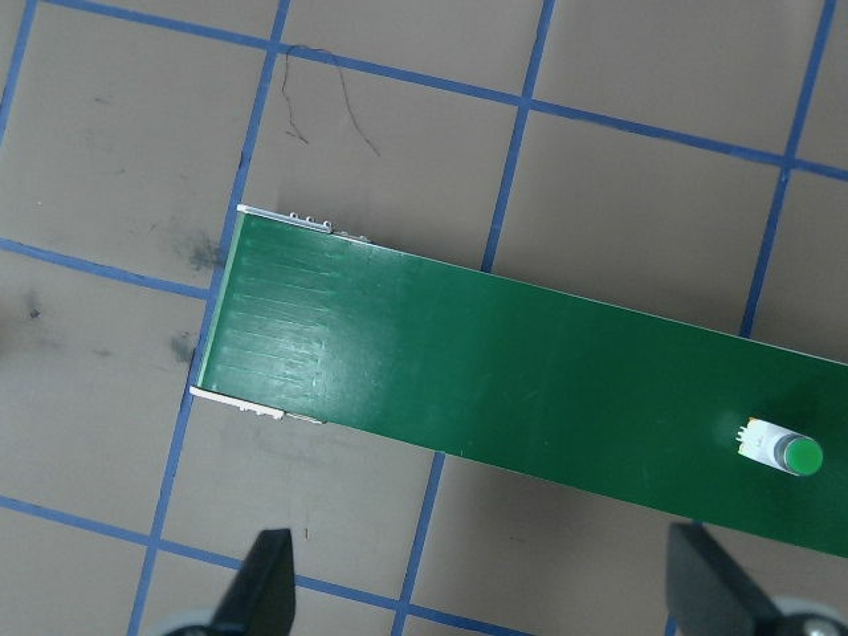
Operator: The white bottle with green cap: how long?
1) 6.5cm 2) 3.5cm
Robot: 1)
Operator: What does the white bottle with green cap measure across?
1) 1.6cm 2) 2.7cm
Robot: 2)
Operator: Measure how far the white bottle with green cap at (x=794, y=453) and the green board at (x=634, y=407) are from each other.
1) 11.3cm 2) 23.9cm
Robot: 1)
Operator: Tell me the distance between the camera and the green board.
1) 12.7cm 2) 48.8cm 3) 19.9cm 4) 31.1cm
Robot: 2)
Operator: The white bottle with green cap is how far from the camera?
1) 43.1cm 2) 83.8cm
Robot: 1)
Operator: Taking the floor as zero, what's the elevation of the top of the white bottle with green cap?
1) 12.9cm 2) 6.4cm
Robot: 1)
